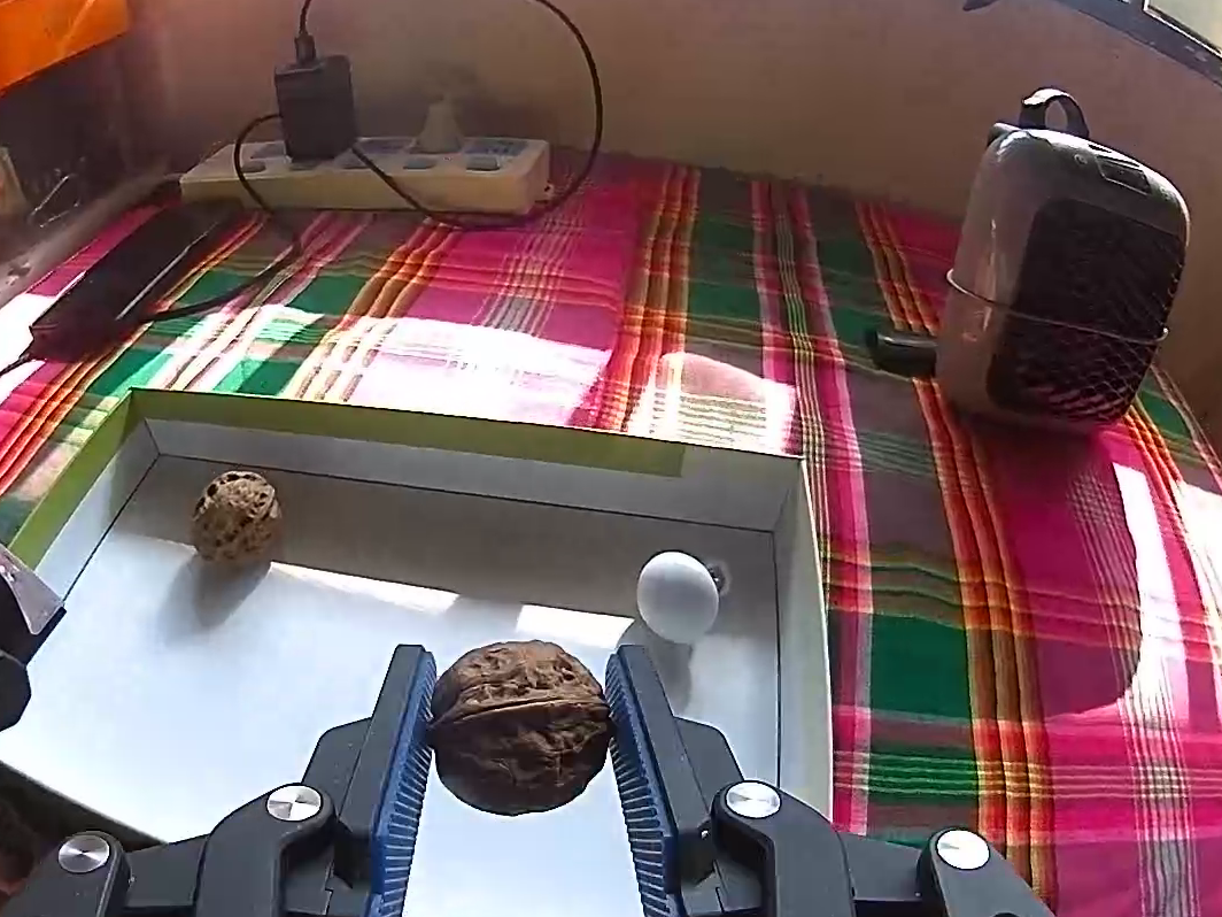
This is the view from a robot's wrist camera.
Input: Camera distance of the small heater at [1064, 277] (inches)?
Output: It's 8.0 in away.
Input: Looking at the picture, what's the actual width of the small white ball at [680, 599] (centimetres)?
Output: Close to 2.3 cm.
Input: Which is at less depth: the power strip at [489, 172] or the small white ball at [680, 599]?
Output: Going with the small white ball.
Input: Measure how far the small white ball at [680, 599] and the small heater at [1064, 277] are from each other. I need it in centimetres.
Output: Somewhere around 20.3 cm.
